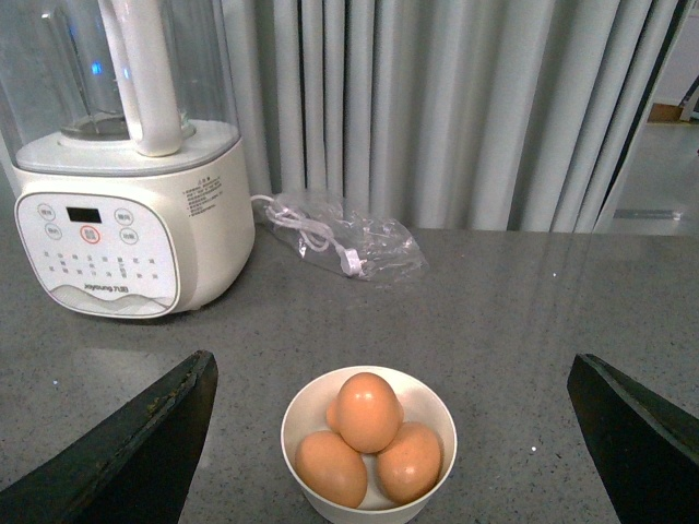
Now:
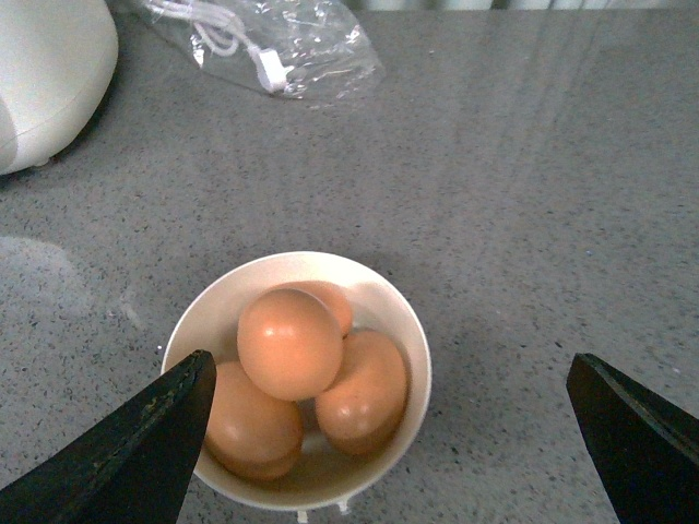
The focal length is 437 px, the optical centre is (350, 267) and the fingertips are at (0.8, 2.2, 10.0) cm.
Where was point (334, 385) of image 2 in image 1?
[392, 446]
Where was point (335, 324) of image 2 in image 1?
[397, 402]
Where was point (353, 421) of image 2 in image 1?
[402, 469]
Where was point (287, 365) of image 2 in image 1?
[365, 419]
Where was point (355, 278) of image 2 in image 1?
[406, 385]
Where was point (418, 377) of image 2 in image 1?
[448, 453]
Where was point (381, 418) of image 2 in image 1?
[421, 474]
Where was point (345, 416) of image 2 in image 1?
[397, 465]
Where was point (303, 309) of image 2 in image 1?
[378, 385]
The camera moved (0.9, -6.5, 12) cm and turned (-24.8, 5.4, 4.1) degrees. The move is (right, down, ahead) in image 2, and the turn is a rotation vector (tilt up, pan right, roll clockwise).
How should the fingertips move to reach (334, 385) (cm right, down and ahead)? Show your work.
Same point in image 1: (392, 446)
Lens distortion: small
Without the rotation = (392, 446) rotated by (24.8, -5.4, -4.1) degrees = (354, 246)
Parallax in y = 246 − 385 = -139 px
Pixels from centre = 246 − 267 = -21 px
Depth = (focal length × move down − pixels from centre × move ahead) ÷ parallax = (437 × (-6.5) − (-21) × 12) ÷ (-139) = (-2840.5 − (-252)) ÷ (-139) = -2588.5 ÷ (-139) = 18.6 cm
Right of the camera = (x − centre x) × depth ÷ focal length = (334 − 350) × 18.6 ÷ 437 = -0.7 cm
Down from the camera = (y − centre y) × depth ÷ focal length = (385 − 267) × 18.6 ÷ 437 = 5.0 cm
Offset = (right, down, depth) − fingertips = (-0.7, 5.0, 18.6) − (0.8, 2.2, 10.0) = (-1.5, 2.8, 8.6) cm
Between the fingers? no
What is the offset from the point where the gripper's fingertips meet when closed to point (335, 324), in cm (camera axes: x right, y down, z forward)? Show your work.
Same point in image 1: (397, 402)
Lens distortion: small
Without the rotation = (397, 402) rotated by (24.8, -5.4, -4.1) degrees = (357, 206)
Parallax in y = 206 − 324 = -118 px
Pixels from centre = 206 − 267 = -61 px
Depth = (focal length × move down − pixels from centre × move ahead) ÷ parallax = (437 × (-6.5) − (-61) × 12) ÷ (-118) = (-2840.5 − (-732)) ÷ (-118) = -2108.5 ÷ (-118) = 17.9 cm
Right of the camera = (x − centre x) × depth ÷ focal length = (335 − 350) × 17.9 ÷ 437 = -0.6 cm
Down from the camera = (y − centre y) × depth ÷ focal length = (324 − 267) × 17.9 ÷ 437 = 2.3 cm
Offset = (right, down, depth) − fingertips = (-0.6, 2.3, 17.9) − (0.8, 2.2, 10.0) = (-1.4, 0.1, 7.9) cm
Between the fingers? no
